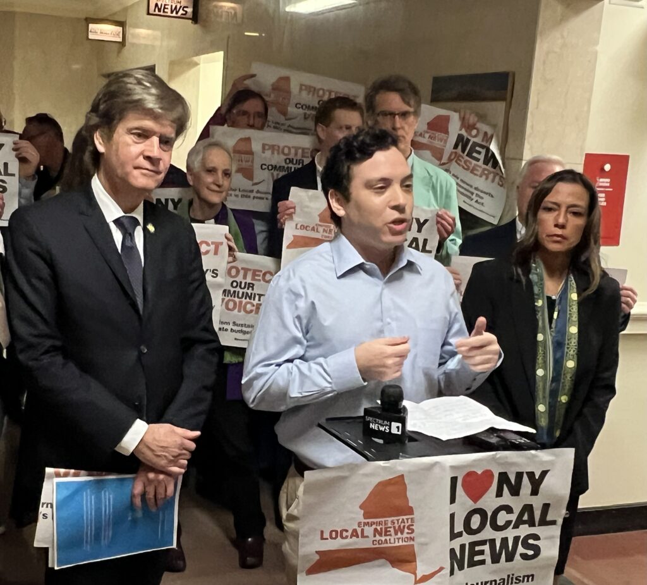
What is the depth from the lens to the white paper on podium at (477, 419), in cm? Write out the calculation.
Opposite edges: (403, 401), (535, 430)
Actual size across the line of sight ≈ 31.4 cm
Size in pixels = √((535 - 403)² + (430 - 401)²) = 135 px
Focal length ≈ 760 px
Distance from the camera = focal length × actual size / size in pixels = 760 × 31.4 / 135 = 176.8 cm
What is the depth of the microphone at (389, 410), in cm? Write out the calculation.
Opposite edges: (387, 384), (386, 444)
Actual size across the line of sight ≈ 13.2 cm
Size in pixels = √((387 - 386)² + (444 - 384)²) = 60 px
Distance from the camera = focal length × actual size / size in pixels = 760 × 13.2 / 60 = 167.2 cm
